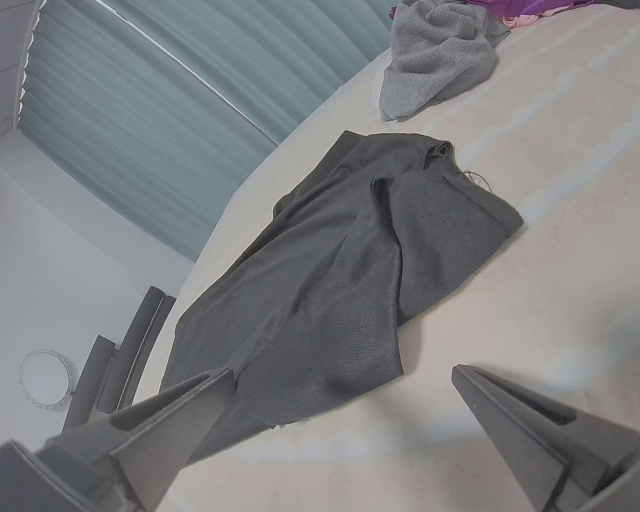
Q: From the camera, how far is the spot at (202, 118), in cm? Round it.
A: 142 cm
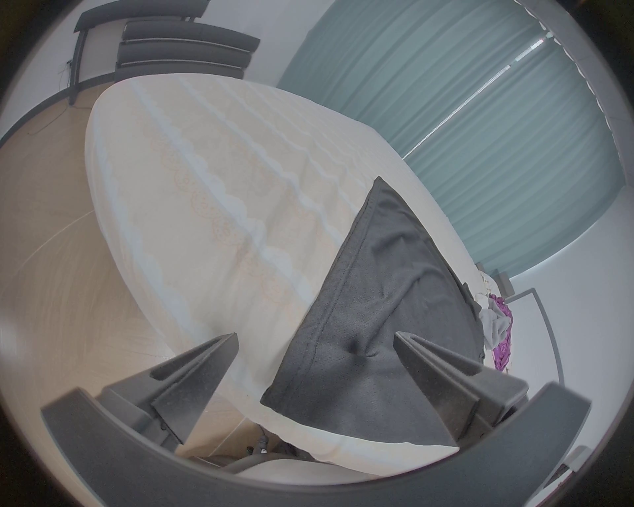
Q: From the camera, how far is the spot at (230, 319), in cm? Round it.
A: 10 cm
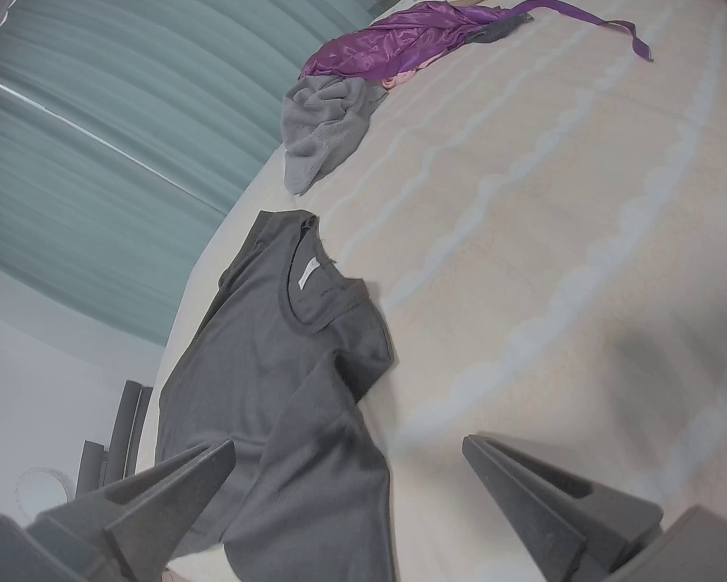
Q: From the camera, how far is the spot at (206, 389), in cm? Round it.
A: 30 cm
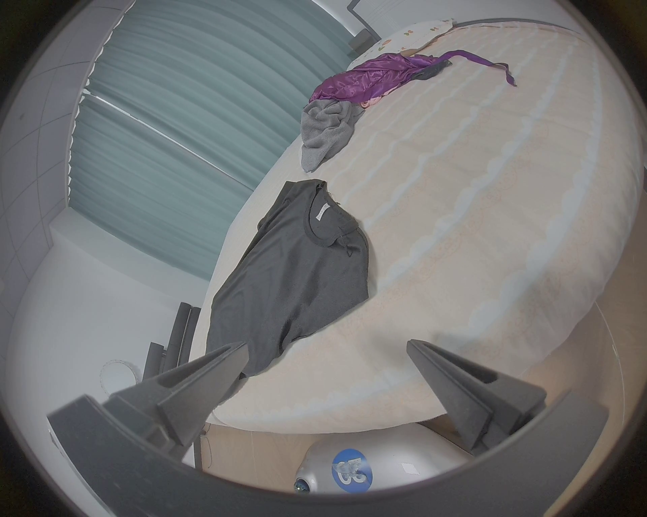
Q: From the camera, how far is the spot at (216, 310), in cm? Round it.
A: 54 cm
